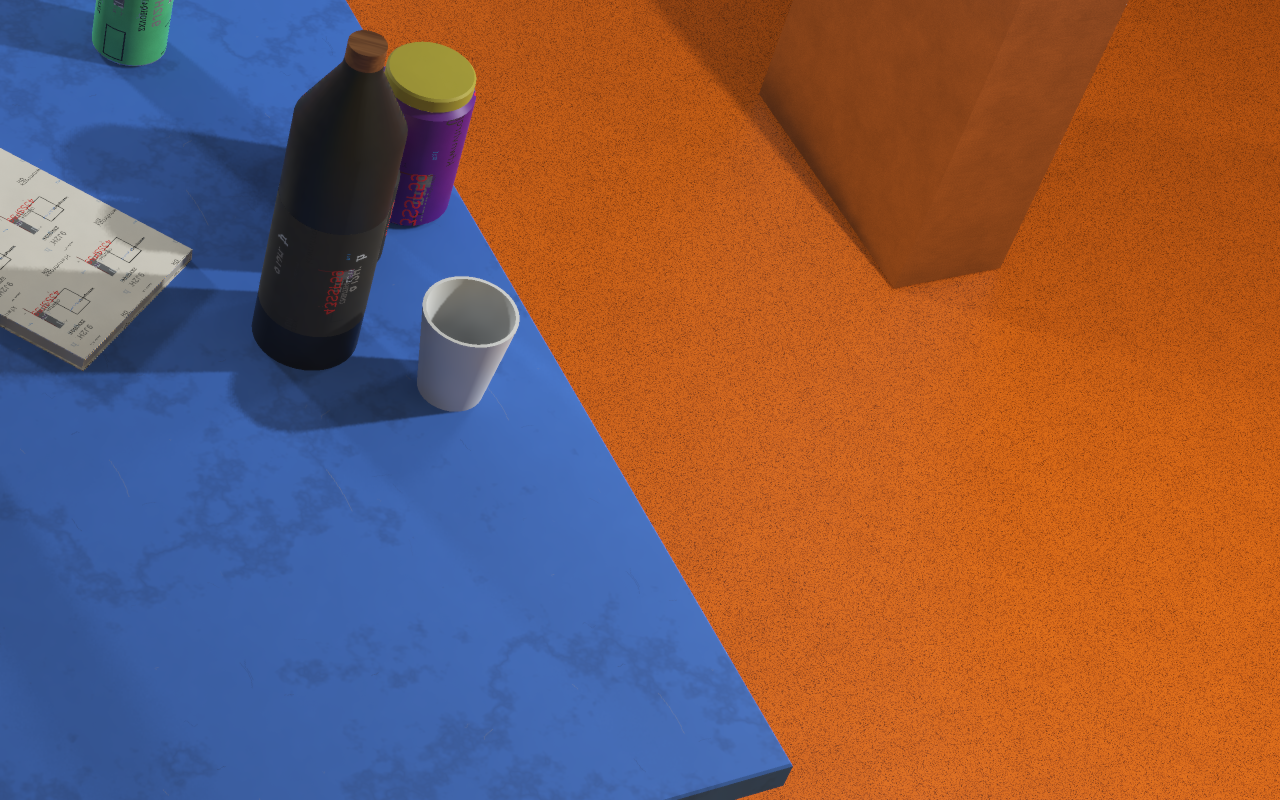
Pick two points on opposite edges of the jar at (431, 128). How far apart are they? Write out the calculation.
Actual size ≈ 15.7 cm
Opposite edges: (428, 42), (435, 219)
Size in pixels = √((435 - 428)² + (219 - 42)²) = 177 px
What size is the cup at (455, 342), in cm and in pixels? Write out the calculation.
Actual size ≈ 10.8 cm
Opposite edges: (427, 400), (486, 281)
Size in pixels = √((486 - 427)² + (400 - 281)²) = 133 px
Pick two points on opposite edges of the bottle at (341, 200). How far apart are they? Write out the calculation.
Actual size ≈ 8.6 cm
Opposite edges: (278, 188), (388, 210)
Size in pixels = √((388 - 278)² + (210 - 188)²) = 112 px
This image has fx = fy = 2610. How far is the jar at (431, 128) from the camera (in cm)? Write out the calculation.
Depth = focal length · actual size / size in pixels = 2610 · 15.7 / 177 = 231.5 cm
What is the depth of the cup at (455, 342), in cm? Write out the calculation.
Depth = focal length · actual size / size in pixels = 2610 · 10.8 / 133 = 211.9 cm
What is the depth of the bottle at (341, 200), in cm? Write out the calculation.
Depth = focal length · actual size / size in pixels = 2610 · 8.6 / 112 = 200.4 cm
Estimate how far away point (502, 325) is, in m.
2.12
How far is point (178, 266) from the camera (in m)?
2.16
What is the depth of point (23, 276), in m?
2.10
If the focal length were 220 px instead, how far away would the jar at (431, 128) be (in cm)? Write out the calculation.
Depth = focal length · actual size / size in pixels = 220 · 15.7 / 177 = 19.5 cm
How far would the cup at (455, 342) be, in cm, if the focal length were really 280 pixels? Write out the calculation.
Depth = focal length · actual size / size in pixels = 280 · 10.8 / 133 = 22.7 cm
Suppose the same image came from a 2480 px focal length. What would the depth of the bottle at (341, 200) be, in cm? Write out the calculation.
Depth = focal length · actual size / size in pixels = 2480 · 8.6 / 112 = 190.4 cm
